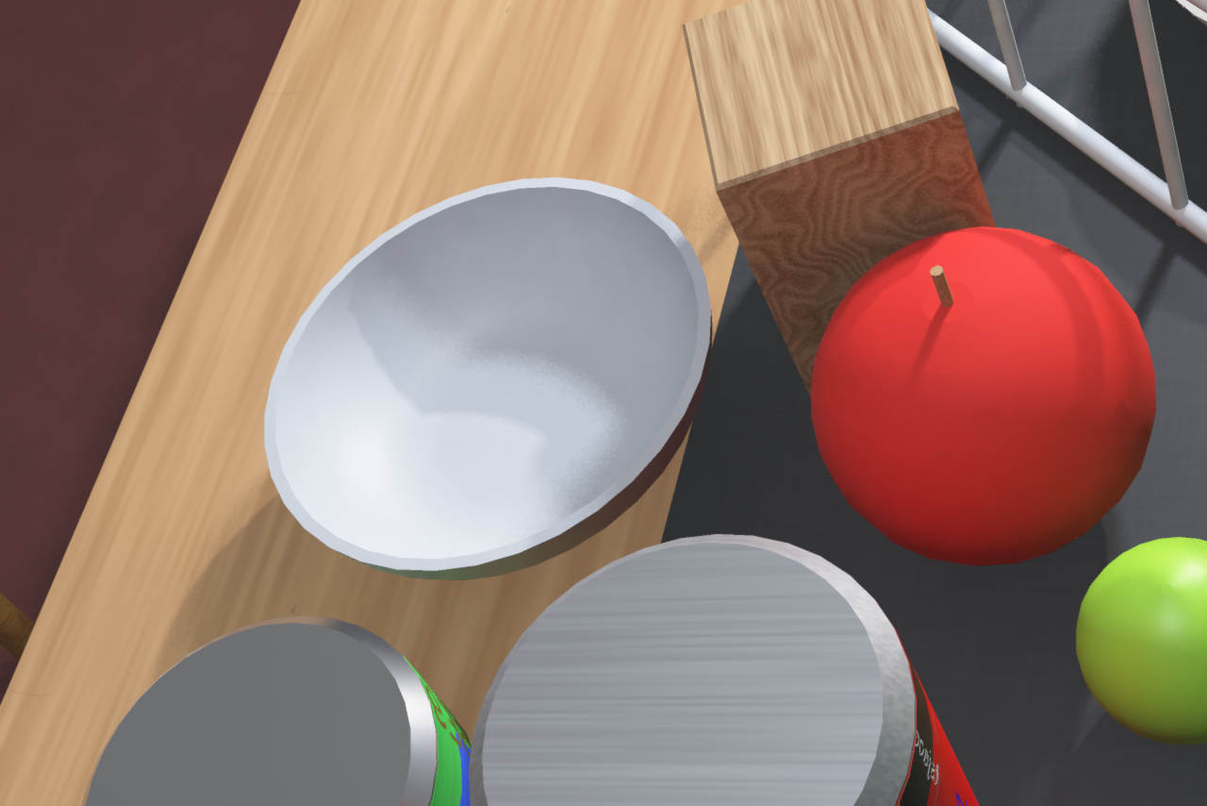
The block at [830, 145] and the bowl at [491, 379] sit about 13 centimeters from each other.
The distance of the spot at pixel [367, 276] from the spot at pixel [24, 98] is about 165 centimeters.
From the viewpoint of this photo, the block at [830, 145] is 44 centimeters away.
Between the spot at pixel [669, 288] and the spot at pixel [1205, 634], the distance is 17 centimeters.
